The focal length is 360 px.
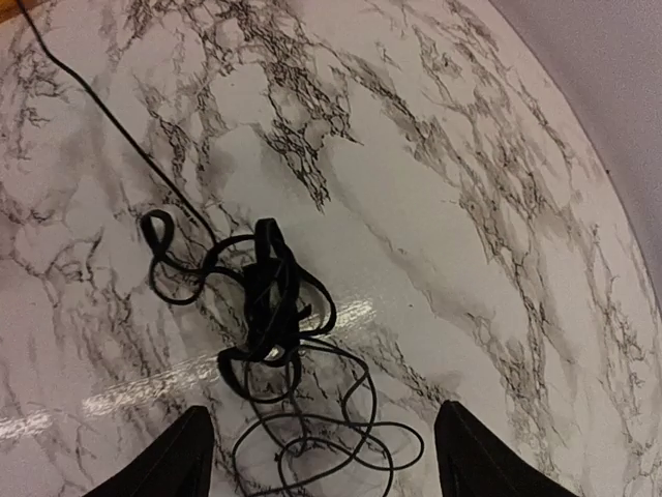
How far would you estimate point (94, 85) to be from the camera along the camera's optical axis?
0.21m

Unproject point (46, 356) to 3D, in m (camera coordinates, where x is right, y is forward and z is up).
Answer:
(-0.157, 0.155, -0.063)

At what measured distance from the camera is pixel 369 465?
0.17 m

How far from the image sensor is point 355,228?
0.21 meters

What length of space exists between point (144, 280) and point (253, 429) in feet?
0.33

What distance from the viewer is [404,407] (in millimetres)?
189

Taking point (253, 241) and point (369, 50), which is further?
point (369, 50)

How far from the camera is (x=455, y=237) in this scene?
22.7cm

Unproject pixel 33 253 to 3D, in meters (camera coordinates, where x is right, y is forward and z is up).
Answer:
(-0.176, 0.168, -0.004)

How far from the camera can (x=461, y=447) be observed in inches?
2.96

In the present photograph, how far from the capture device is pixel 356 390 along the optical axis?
0.19 meters

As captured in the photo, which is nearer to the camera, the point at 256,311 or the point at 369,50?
the point at 256,311

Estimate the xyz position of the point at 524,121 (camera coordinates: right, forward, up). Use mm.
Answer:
(188, 281, 115)

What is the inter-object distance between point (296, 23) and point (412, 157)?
0.15 metres

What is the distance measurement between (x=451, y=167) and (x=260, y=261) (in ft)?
0.50

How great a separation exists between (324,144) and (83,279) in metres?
0.17

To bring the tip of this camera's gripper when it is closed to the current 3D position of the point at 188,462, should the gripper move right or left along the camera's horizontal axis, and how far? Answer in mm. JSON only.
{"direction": "left", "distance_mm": 35}

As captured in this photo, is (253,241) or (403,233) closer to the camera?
(253,241)

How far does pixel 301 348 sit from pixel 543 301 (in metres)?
0.18

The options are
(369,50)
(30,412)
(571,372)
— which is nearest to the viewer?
(30,412)

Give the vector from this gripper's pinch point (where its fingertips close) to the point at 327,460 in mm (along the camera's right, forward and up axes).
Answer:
(2, 79, -66)

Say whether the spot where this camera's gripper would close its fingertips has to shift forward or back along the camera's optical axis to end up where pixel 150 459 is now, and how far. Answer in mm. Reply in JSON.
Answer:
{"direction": "back", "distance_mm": 31}

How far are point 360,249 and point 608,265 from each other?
249 mm

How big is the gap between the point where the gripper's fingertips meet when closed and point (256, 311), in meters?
0.10

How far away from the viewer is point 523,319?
0.22 metres

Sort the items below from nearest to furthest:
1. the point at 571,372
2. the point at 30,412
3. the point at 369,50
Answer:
the point at 30,412 < the point at 571,372 < the point at 369,50

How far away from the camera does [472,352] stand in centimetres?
20.7
